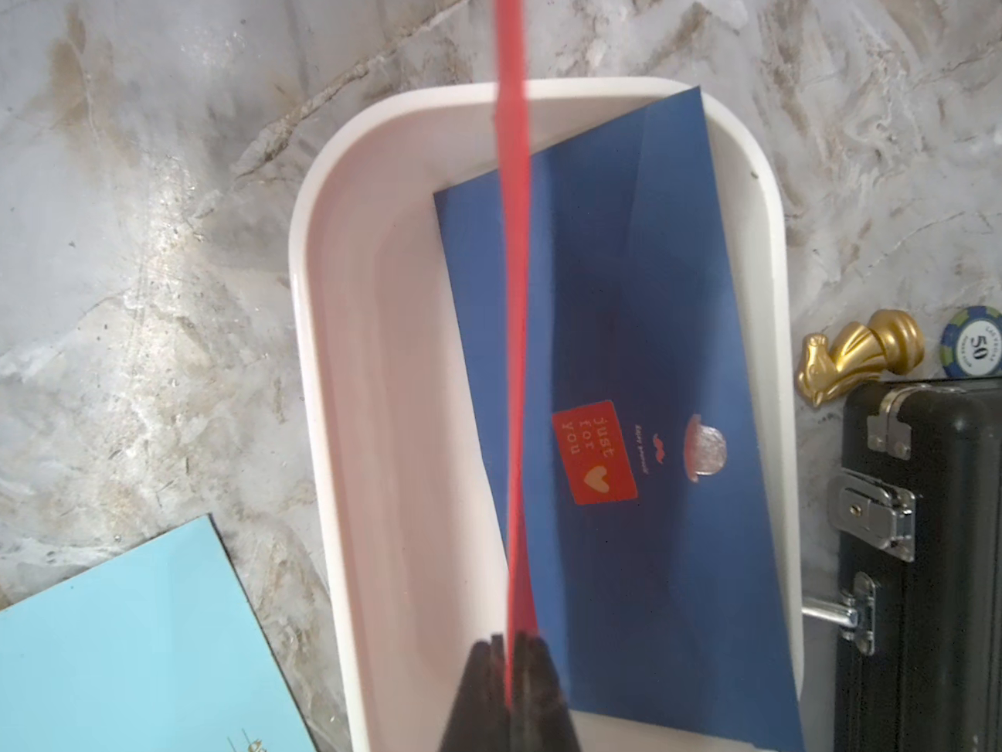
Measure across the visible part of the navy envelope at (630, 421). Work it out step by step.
Real size ≈ 20.1 cm
Edge pixels: (587, 132), (677, 728)
Apparent size = sqrt((677 - 587)^2 + (728 - 132)^2) = 603 px
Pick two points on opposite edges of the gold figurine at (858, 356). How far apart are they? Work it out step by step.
Real size ≈ 2.6 cm
Edge pixels: (847, 326), (867, 381)
Apparent size = sqrt((867 - 847)^2 + (381 - 326)^2) = 59 px
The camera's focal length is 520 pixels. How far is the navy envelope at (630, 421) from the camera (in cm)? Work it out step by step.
Depth = focal length * real size / apparent size = 520 * 20.1 / 603 = 17.3 cm
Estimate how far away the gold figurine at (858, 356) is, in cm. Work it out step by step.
Depth = focal length * real size / apparent size = 520 * 2.6 / 59 = 22.9 cm
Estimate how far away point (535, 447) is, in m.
0.19
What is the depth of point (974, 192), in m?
0.26
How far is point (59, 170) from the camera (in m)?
0.21
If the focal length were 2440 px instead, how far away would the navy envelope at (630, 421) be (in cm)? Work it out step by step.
Depth = focal length * real size / apparent size = 2440 * 20.1 / 603 = 81.3 cm
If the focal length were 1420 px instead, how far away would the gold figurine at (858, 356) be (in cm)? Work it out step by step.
Depth = focal length * real size / apparent size = 1420 * 2.6 / 59 = 62.6 cm
